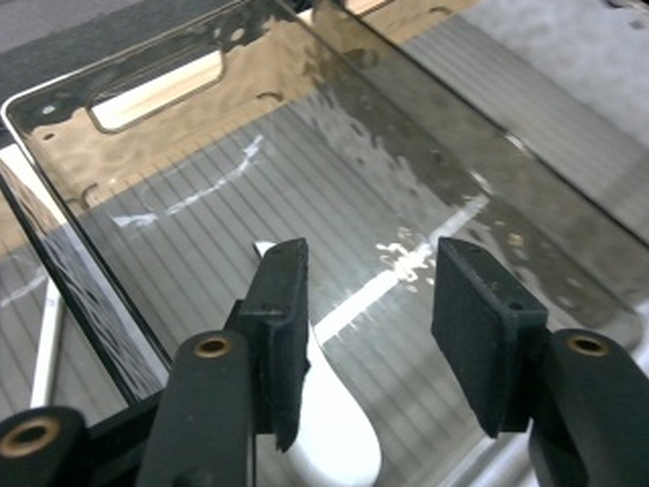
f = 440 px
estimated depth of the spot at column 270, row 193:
278 mm
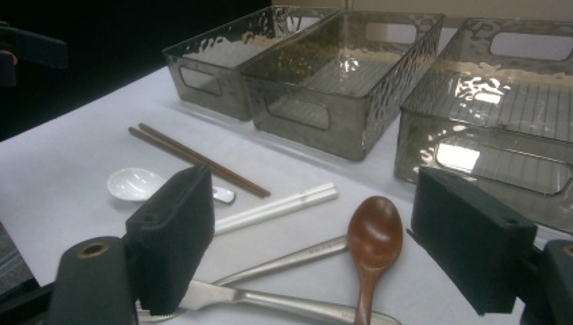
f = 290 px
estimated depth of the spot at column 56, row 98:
532 mm
